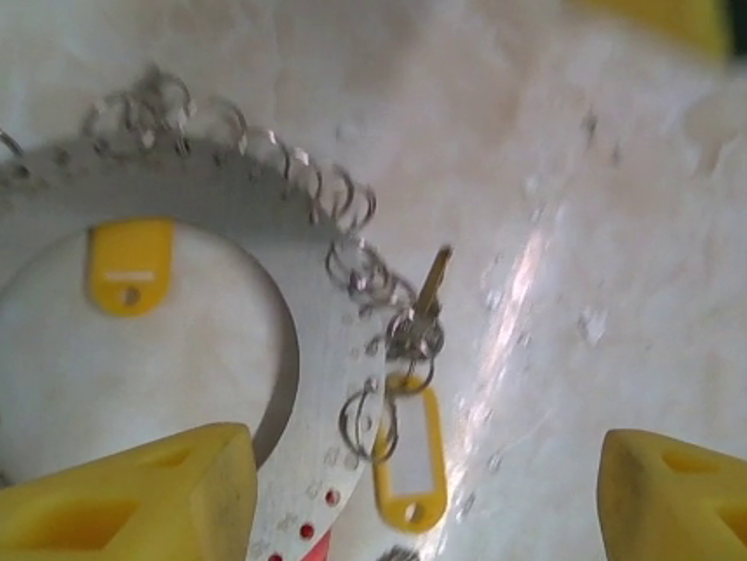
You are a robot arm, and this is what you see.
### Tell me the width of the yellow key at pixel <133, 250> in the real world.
2.2 centimeters

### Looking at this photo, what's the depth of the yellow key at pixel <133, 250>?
20.1 centimeters

